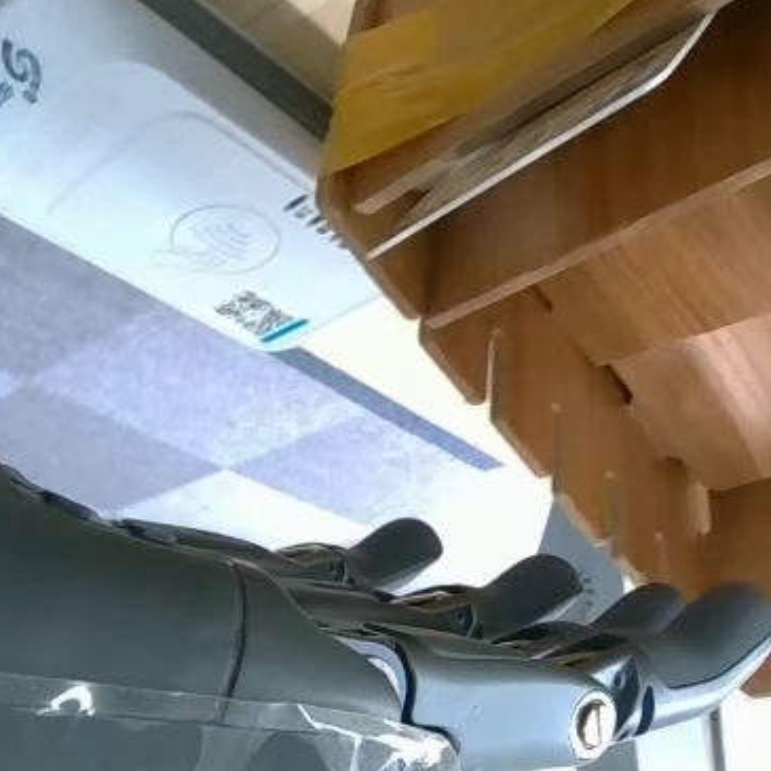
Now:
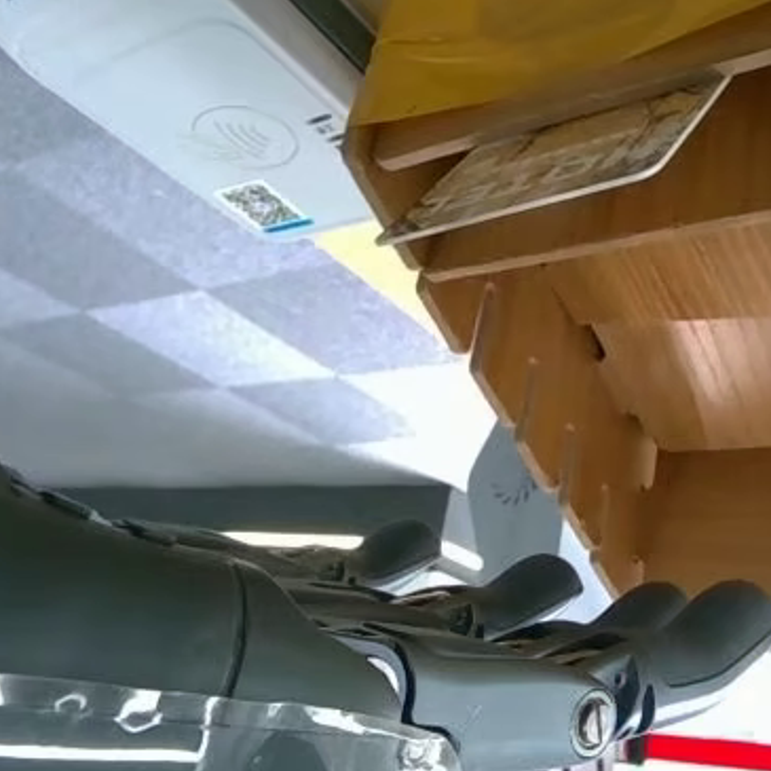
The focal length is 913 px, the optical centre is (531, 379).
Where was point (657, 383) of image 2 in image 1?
[694, 417]
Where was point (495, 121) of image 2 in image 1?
[466, 131]
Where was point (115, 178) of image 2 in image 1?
[129, 374]
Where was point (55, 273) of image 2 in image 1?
[83, 478]
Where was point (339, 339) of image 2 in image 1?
[369, 494]
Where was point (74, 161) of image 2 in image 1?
[88, 365]
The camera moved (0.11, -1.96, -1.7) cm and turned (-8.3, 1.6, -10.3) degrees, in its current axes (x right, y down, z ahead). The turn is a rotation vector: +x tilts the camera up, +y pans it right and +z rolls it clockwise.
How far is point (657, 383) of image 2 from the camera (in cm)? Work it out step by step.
In image 1: (694, 417)
Lens distortion: small
Corrected for the turn = (694, 417) rotated by (8.3, -1.6, 10.3) degrees = (671, 312)
Parallax in y = 312 - 383 = -71 px
Pixels from centre = 312 - 379 = -67 px
Depth = (focal length * move down - pixels from centre * move ahead) / parallax = (913 * (-1.96) - (-67) * (-1.7)) / (-71) = (-1789.48 - 113.9) / (-71) = -1903.38 / (-71) = 26.8 cm
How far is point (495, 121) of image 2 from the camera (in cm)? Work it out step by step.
In image 1: (466, 131)
Lens distortion: small
Corrected for the turn = (466, 131) rotated by (8.3, -1.6, 10.3) degrees = (497, -28)
Parallax in y = -28 - 121 = -149 px
Pixels from centre = -28 - 379 = -407 px
Depth = (focal length * move down - pixels from centre * move ahead) / parallax = (913 * (-1.96) - (-407) * (-1.7)) / (-149) = (-1789.48 - 691.9) / (-149) = -2481.38 / (-149) = 16.7 cm
